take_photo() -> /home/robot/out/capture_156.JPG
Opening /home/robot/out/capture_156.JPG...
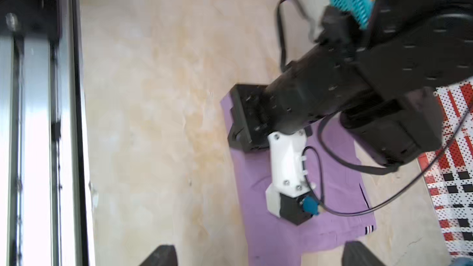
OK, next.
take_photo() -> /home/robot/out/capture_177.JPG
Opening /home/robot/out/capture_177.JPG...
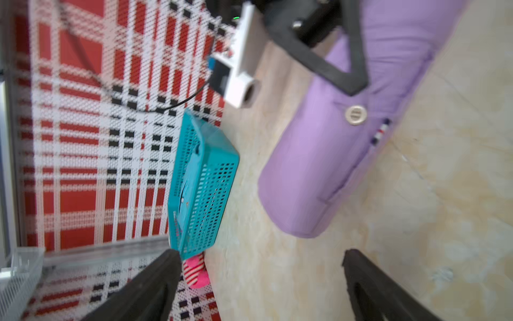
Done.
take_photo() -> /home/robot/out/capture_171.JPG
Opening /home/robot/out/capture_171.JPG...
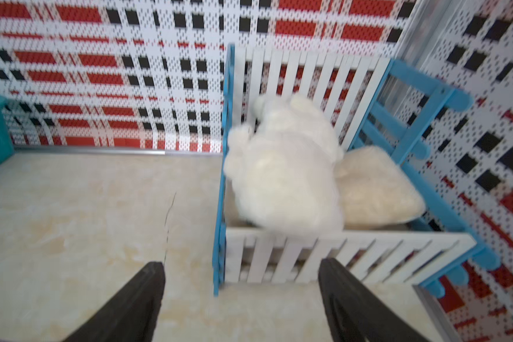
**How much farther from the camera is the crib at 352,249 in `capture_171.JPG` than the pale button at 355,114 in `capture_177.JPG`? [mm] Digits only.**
91

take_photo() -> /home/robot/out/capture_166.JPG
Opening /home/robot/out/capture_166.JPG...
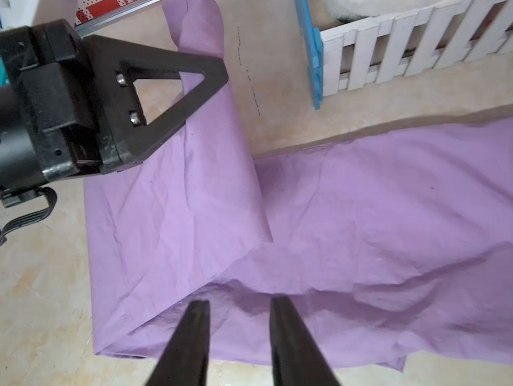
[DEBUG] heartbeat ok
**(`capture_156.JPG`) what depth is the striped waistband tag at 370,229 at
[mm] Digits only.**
448

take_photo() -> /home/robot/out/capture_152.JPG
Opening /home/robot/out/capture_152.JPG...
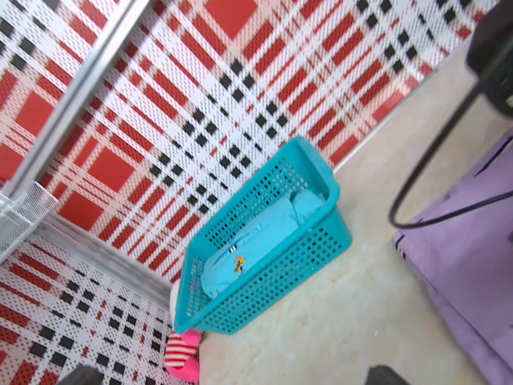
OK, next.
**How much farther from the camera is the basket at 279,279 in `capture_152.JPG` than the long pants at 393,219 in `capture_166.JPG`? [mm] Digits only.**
153

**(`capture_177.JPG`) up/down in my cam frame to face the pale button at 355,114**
up

